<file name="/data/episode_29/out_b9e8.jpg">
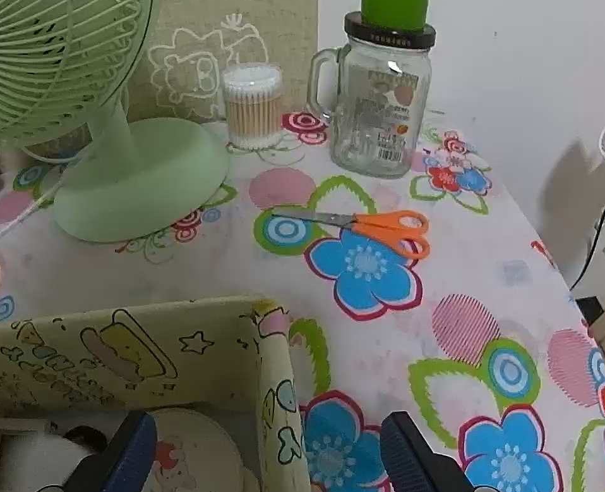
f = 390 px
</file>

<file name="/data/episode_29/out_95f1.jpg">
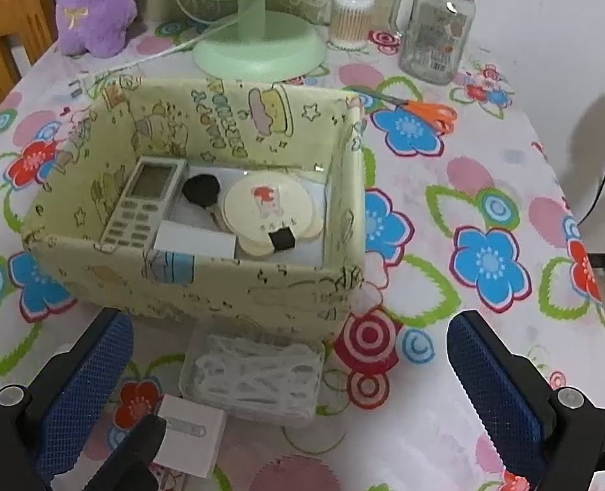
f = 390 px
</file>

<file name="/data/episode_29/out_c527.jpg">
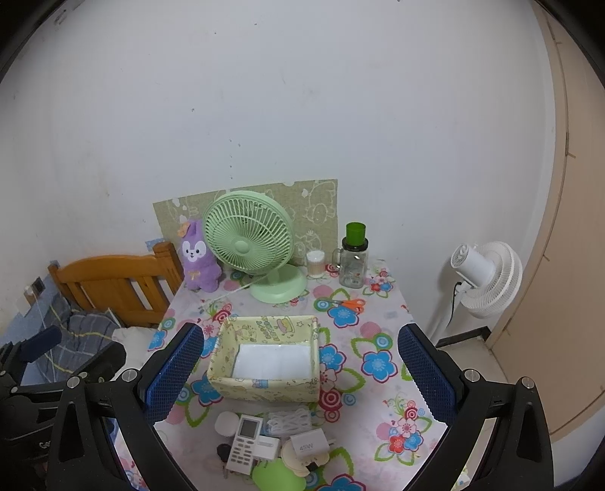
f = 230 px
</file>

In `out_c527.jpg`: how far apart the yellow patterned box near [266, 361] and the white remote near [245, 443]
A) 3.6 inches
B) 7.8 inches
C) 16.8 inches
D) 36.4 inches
B)
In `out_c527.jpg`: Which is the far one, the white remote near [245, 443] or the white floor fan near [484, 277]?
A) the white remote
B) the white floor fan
B)
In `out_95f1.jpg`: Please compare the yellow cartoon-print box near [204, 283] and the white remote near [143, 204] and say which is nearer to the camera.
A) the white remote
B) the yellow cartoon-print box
B)
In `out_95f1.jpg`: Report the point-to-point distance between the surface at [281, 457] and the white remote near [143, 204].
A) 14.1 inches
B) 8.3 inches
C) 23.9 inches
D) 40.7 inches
B)
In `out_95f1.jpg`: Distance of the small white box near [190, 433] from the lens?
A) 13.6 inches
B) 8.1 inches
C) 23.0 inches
B)
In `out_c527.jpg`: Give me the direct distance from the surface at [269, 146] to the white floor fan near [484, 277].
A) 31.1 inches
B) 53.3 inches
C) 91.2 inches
A)
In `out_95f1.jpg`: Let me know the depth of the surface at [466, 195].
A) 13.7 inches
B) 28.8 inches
A)
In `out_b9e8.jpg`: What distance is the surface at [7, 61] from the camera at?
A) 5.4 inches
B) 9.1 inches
A)
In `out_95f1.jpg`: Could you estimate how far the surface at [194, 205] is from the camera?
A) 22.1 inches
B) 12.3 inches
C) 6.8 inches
B)
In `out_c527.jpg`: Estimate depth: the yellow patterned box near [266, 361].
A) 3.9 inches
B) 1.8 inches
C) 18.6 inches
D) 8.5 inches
C)
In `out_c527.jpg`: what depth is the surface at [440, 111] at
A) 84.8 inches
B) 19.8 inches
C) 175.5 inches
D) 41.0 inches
B)
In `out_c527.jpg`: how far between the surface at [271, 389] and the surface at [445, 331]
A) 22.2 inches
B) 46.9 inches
B)
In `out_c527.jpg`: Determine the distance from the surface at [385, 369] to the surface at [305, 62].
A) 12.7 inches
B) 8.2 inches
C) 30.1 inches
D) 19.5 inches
C)
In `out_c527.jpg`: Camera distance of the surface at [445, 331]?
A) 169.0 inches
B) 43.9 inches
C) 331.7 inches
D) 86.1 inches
B)
